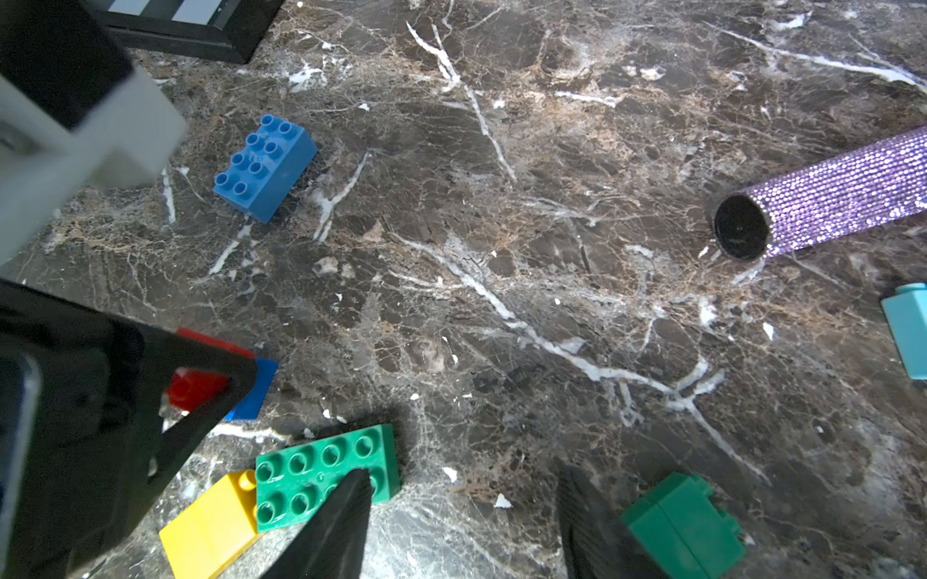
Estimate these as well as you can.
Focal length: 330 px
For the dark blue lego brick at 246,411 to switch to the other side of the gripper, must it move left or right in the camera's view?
right
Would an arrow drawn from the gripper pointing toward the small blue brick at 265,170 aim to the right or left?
left
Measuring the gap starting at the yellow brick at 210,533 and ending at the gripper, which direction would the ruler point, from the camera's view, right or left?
right
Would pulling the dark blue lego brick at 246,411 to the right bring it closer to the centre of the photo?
yes
